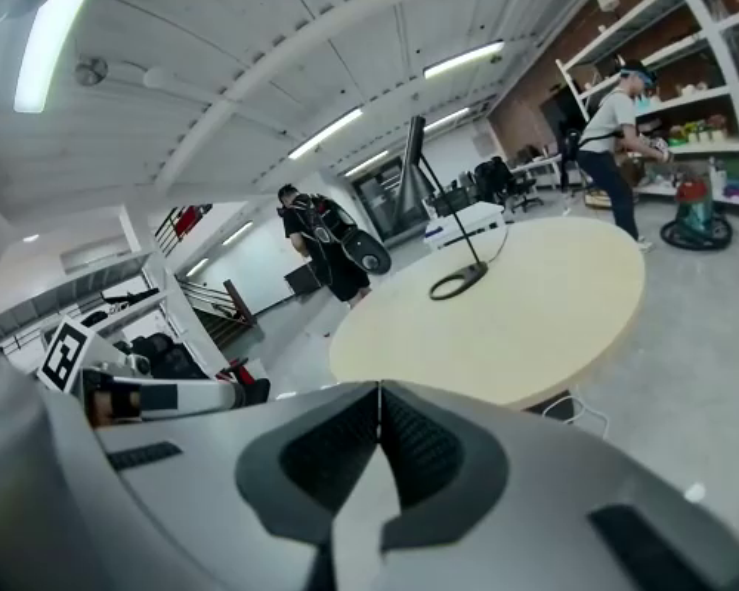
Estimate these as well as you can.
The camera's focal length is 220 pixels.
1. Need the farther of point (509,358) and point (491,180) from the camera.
point (491,180)
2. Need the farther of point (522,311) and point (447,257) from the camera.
point (447,257)
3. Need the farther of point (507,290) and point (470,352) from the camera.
point (507,290)
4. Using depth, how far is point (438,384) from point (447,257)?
73.4 centimetres
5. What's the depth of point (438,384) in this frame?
35.0 centimetres
